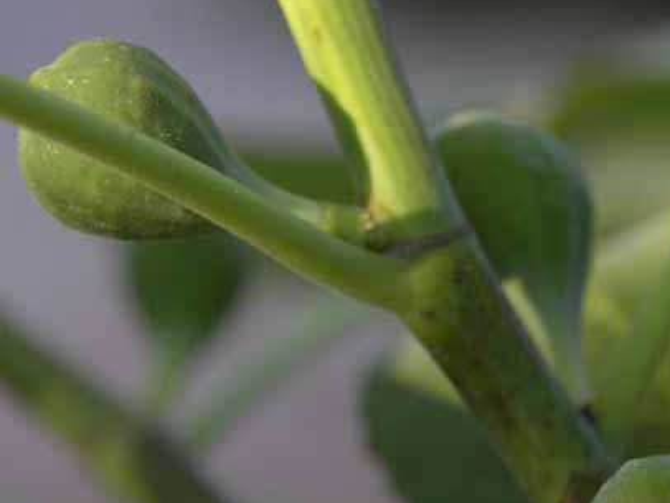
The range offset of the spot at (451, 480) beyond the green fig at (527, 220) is 7.4 cm.
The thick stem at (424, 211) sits 43.3 cm from the camera.
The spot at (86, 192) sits 41.0 cm from the camera.
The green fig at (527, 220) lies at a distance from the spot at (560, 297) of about 1.3 cm.
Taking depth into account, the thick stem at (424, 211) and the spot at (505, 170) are 3.0 cm apart.
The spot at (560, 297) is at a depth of 46.8 cm.
